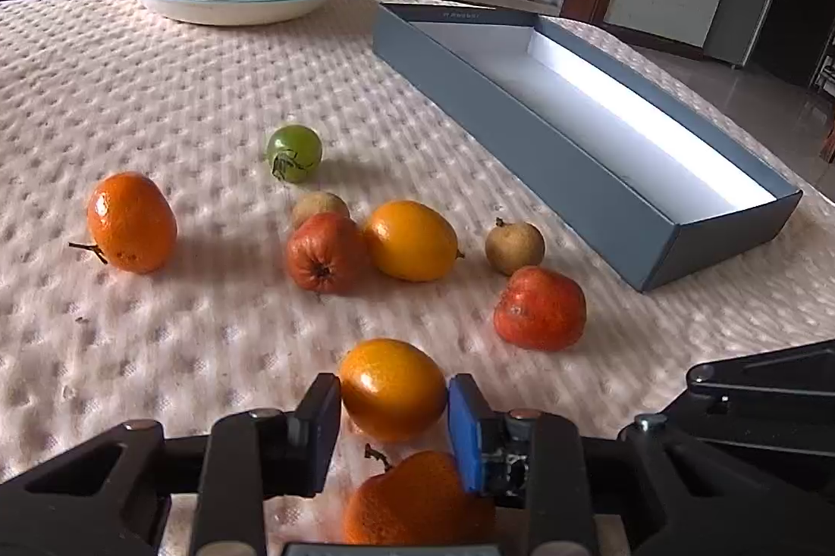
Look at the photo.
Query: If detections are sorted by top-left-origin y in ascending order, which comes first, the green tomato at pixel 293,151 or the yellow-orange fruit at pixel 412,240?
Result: The green tomato.
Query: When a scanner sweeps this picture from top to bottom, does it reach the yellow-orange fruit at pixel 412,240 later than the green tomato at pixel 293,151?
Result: Yes.
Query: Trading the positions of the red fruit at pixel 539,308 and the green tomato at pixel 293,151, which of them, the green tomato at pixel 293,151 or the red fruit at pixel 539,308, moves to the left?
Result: The red fruit.
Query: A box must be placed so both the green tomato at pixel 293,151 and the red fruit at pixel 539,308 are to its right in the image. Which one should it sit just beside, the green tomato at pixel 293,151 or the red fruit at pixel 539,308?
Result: The green tomato.
